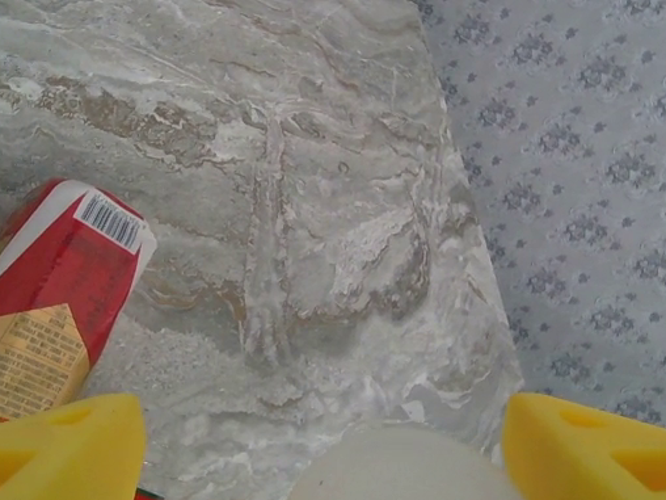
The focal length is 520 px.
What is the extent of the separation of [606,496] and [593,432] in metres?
0.01

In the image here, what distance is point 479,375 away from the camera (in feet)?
1.90

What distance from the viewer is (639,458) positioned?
0.07 meters

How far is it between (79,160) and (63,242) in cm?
9.6

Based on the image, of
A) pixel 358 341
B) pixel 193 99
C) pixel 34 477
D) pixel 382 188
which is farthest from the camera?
pixel 382 188

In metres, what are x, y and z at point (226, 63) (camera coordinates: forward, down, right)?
(0.394, -0.146, -0.084)

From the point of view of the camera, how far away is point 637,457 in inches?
2.81

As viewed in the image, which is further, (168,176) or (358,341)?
(358,341)

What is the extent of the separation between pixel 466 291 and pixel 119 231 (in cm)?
43.5

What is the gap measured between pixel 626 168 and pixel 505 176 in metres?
0.14

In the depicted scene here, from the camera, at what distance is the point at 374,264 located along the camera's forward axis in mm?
482

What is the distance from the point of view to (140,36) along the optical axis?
0.34 metres

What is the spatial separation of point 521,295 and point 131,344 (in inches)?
21.80

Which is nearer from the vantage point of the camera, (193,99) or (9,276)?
(9,276)

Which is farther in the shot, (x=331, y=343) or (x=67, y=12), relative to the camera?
(x=331, y=343)

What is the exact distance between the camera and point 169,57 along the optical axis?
35.7 cm

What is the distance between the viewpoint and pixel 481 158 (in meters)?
0.70

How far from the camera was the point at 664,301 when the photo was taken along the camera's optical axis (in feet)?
1.98

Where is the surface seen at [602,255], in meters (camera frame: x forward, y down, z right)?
(0.635, 0.006, 0.327)

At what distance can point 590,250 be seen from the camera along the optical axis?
642mm

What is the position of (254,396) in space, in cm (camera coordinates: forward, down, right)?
(36.0, 10.2, -5.4)

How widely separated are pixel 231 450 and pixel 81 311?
161 millimetres

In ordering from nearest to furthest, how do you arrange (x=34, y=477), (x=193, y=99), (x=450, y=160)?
(x=34, y=477), (x=193, y=99), (x=450, y=160)
